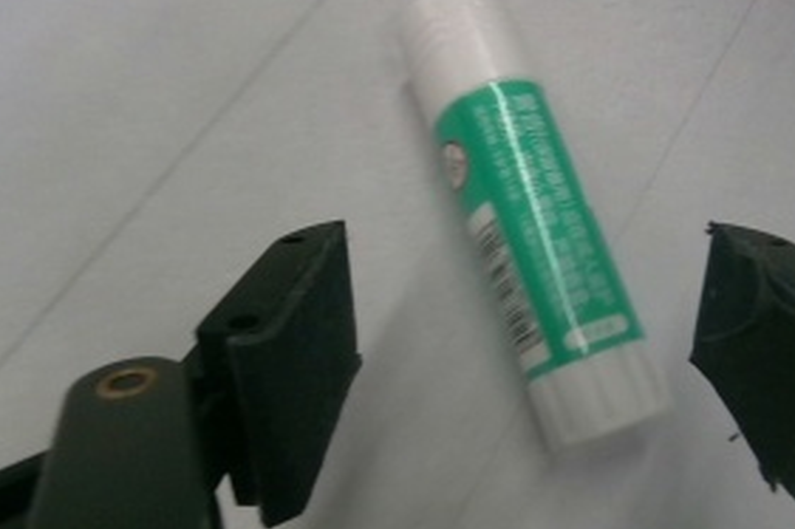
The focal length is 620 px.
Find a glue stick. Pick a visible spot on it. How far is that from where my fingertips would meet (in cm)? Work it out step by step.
Where the fingertips would meet: at (513, 298), depth ≈ 10.8 cm
Glue stick: at (598, 388), depth ≈ 11.4 cm
Forward = object depth - fingertip depth = 11.4 - 10.8 = 0.6 cm
Right of the fingertips ≈ 1.6 cm
Down from the fingertips ≈ 1.6 cm
Total distance = √(forward² + right² + down²) = √(0.6² + 1.6² + 1.6²) = 2.3 cm
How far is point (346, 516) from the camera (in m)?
0.120
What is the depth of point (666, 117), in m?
0.155
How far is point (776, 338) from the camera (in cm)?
8.7
